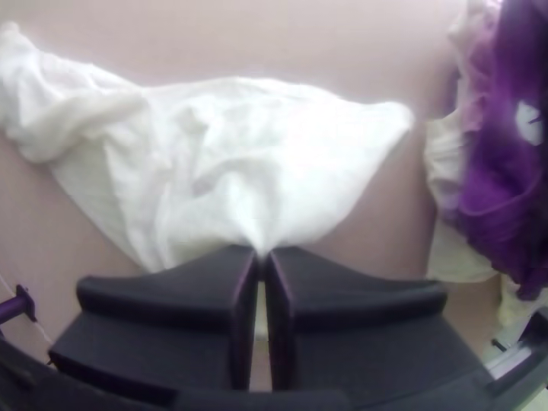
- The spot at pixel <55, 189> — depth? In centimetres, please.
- 22.3 cm
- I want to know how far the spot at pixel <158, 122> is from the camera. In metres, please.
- 0.190 m
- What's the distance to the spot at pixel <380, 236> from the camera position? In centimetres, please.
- 21.8 cm
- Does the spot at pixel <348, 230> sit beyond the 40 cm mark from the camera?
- nope
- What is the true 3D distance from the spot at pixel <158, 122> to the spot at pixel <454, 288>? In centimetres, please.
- 33.0 cm
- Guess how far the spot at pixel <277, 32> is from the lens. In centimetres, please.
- 20.1 cm
